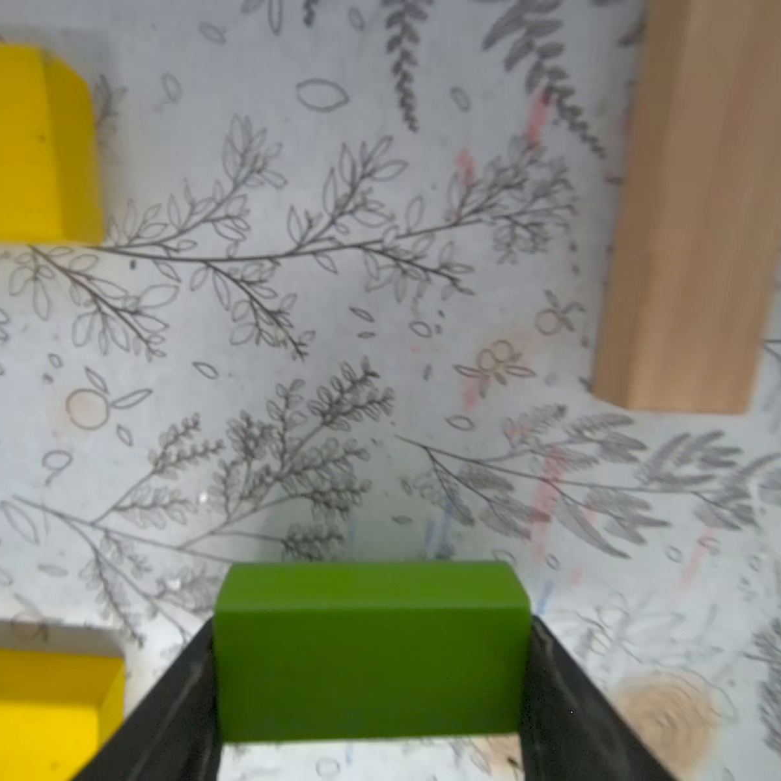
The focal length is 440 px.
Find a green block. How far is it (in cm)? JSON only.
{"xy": [350, 649], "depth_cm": 8.3}
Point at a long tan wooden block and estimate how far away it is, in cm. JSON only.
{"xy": [732, 55], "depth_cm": 8.4}
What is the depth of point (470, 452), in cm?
10.9
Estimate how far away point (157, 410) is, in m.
0.101
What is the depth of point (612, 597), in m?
0.120
